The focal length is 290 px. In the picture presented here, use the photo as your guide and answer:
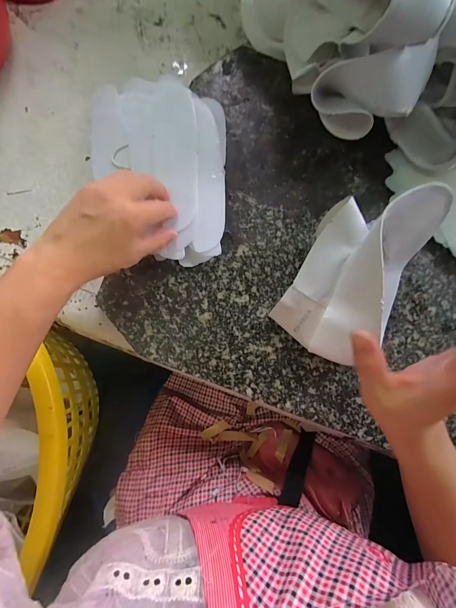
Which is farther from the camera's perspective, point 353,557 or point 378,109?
point 378,109

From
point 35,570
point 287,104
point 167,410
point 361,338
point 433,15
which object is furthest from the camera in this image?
point 167,410

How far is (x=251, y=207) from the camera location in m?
0.328

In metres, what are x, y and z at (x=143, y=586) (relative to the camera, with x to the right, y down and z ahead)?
(-0.050, 0.165, 0.171)

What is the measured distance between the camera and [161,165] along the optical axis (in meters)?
0.297

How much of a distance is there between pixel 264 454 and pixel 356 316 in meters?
0.246

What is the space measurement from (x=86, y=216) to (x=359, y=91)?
0.267 m

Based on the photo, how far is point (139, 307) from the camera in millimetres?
306

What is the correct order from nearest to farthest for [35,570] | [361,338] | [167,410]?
[361,338] → [35,570] → [167,410]

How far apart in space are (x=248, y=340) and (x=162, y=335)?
91 mm

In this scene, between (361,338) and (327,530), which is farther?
(327,530)

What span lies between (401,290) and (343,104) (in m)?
0.201

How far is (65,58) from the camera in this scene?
358 mm

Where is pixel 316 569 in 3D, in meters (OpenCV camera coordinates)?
(0.059, 0.176, 0.194)

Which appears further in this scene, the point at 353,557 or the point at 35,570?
the point at 35,570

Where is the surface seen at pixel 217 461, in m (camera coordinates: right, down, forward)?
(-0.013, 0.201, 0.375)

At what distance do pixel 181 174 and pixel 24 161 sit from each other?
0.634 feet

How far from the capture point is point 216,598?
0.552ft

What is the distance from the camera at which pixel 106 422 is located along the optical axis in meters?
0.964

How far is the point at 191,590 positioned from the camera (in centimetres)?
17.3

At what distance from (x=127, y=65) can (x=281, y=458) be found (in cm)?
53.5

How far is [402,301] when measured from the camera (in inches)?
12.76

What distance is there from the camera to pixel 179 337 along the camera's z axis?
0.999 ft
